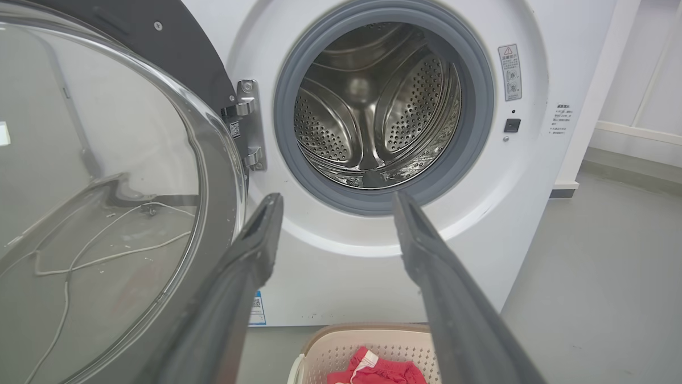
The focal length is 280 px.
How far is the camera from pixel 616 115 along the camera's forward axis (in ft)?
4.544

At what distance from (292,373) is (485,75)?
20.56 inches

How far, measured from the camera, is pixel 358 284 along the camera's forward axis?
0.568 m

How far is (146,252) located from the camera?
0.940 ft

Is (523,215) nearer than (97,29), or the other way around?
(97,29)

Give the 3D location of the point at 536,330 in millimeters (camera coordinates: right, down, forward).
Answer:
(467, 332, 652)

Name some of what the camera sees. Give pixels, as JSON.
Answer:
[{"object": "door", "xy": [94, 203]}]

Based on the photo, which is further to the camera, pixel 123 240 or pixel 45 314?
pixel 123 240

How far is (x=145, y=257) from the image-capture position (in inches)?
11.31

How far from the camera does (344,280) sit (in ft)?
1.840

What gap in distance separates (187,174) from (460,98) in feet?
1.327

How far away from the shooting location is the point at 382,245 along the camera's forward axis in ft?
1.768

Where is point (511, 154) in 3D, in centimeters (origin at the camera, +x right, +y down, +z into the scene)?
(28.6, -6.2, 45.9)

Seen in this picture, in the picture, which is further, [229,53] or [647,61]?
[647,61]

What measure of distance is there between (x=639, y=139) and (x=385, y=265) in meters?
1.746

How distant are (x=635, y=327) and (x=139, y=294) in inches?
40.29

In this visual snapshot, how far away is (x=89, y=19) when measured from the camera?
7.87 inches

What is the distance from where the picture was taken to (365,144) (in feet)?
2.791
